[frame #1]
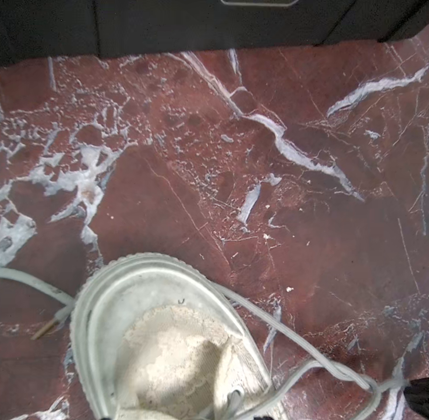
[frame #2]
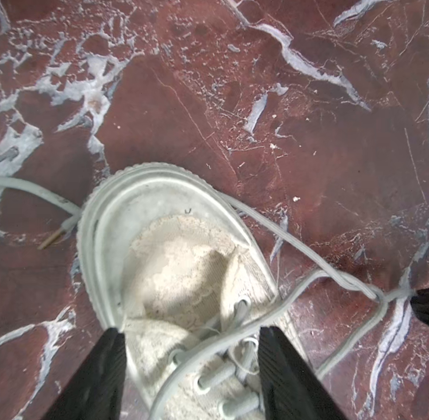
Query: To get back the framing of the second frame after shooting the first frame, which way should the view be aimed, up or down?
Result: down
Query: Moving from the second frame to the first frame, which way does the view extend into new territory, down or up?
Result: up
